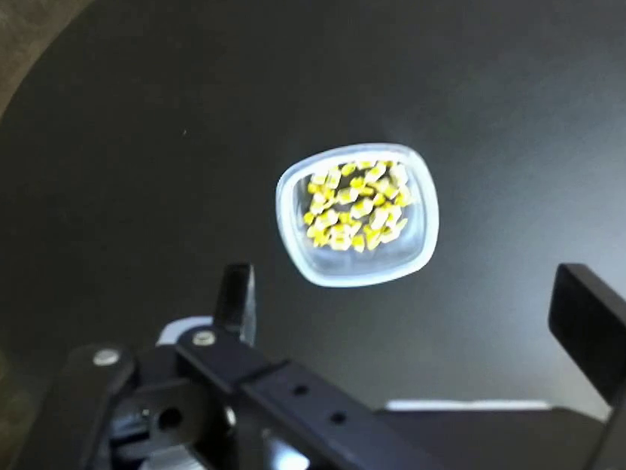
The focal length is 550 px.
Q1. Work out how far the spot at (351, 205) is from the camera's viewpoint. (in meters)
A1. Close to 0.657 meters.

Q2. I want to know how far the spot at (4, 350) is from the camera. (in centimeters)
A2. 79.6 centimeters from the camera.

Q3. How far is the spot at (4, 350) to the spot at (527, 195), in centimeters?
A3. Close to 74.8 centimeters.

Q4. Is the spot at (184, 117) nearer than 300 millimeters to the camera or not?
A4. No.

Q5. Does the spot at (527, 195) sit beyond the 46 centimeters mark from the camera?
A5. Yes.

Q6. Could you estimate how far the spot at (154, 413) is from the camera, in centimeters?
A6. About 11.2 centimeters from the camera.

